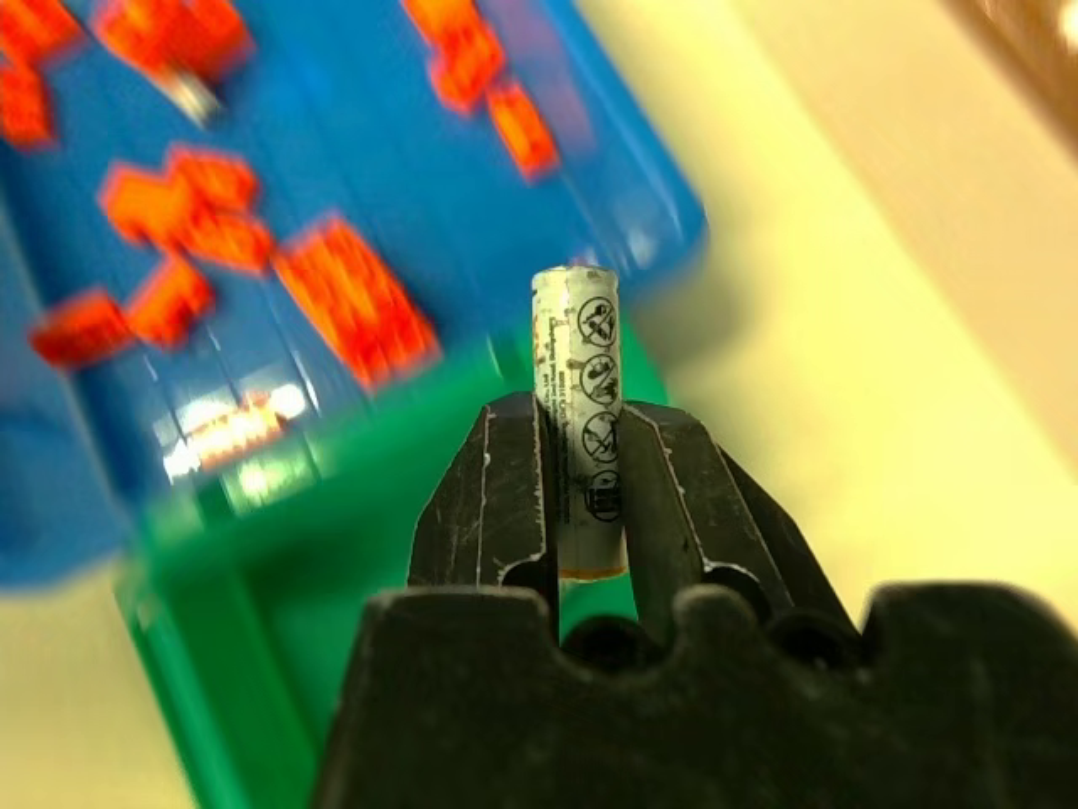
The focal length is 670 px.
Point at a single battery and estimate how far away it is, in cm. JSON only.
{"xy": [576, 407], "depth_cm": 10.1}
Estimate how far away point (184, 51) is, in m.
0.264
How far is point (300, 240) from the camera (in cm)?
26.2
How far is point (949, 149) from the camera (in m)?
0.283
